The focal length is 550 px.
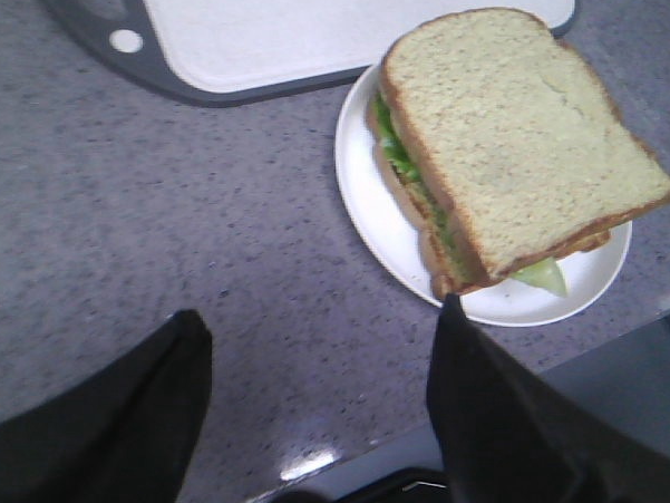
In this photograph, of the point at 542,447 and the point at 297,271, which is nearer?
the point at 542,447

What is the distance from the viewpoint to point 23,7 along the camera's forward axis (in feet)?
1.003

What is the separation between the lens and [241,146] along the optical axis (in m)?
0.309

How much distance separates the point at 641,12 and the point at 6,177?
0.453 m

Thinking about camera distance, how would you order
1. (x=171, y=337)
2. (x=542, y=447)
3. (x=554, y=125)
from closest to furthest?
(x=542, y=447) → (x=171, y=337) → (x=554, y=125)

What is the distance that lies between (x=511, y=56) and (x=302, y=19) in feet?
0.435

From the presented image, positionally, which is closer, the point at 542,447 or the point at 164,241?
the point at 542,447

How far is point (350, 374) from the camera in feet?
0.924

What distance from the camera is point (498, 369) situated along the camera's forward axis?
0.093 metres

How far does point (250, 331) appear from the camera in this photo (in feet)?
0.912

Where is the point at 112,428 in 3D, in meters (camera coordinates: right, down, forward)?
(-0.030, 0.024, 0.075)

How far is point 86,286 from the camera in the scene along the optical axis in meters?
0.267

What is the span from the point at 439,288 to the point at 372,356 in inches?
1.96

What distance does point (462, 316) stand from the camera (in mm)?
115

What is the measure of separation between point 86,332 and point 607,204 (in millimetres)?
255

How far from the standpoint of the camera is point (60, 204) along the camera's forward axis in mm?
277

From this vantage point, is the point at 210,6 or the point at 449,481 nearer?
the point at 449,481

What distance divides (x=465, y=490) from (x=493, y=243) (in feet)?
0.548

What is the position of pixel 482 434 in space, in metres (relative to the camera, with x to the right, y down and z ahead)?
(0.025, 0.031, 0.095)

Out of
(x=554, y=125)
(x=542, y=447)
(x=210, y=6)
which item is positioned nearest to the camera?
(x=542, y=447)

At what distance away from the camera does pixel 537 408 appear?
8.3 centimetres

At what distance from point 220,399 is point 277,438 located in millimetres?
33

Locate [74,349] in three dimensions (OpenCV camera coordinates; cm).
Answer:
(-12.1, 4.5, 25.7)
